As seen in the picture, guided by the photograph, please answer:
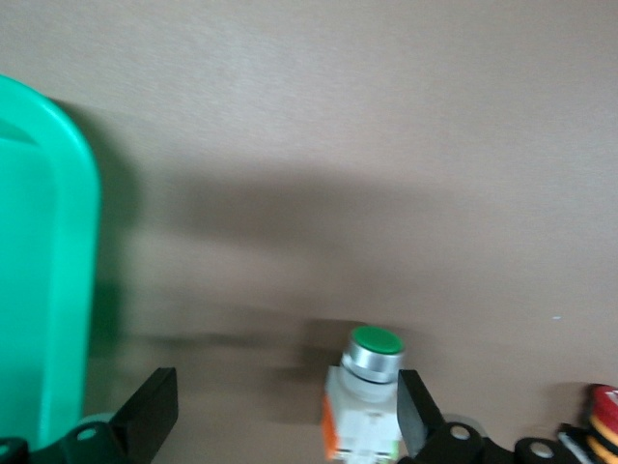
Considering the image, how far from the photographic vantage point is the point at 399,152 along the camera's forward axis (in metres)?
0.178

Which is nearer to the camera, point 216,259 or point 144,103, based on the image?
point 144,103

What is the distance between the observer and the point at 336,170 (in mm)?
177

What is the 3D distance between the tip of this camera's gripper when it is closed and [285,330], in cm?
3.3

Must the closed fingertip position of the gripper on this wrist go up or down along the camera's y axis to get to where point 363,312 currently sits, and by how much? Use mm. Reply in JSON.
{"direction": "up", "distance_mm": 22}

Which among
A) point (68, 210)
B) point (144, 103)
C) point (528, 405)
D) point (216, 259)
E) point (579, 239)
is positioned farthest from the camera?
point (528, 405)

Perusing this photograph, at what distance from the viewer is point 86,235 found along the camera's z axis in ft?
0.458

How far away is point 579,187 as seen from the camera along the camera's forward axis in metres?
0.194

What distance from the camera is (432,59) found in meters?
0.169

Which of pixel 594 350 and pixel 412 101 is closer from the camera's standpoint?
pixel 412 101

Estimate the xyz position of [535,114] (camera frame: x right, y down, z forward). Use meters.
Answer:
(0.109, -0.059, 0.181)

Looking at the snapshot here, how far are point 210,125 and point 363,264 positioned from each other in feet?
0.323

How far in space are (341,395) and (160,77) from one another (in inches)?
6.49

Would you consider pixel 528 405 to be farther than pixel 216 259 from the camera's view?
Yes

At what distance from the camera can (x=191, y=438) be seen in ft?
0.665

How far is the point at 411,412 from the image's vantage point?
0.414 feet

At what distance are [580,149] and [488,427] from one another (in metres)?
0.167

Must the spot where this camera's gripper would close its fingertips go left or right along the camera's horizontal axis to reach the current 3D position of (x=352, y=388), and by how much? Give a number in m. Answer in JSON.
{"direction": "right", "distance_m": 0.030}

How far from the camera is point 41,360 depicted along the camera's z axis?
0.182 m

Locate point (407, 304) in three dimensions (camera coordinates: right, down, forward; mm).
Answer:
(51, 37, 199)

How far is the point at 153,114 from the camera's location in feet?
0.527

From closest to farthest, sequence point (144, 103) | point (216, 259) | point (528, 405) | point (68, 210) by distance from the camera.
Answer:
1. point (68, 210)
2. point (144, 103)
3. point (216, 259)
4. point (528, 405)

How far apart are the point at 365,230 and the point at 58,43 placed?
15.4 centimetres

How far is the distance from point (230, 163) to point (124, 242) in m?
0.061

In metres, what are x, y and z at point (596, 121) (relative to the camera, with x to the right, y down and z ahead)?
(0.142, -0.057, 0.186)

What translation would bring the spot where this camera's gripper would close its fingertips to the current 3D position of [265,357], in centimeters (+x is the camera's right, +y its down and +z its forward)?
(-1.4, 0.1, 3.2)
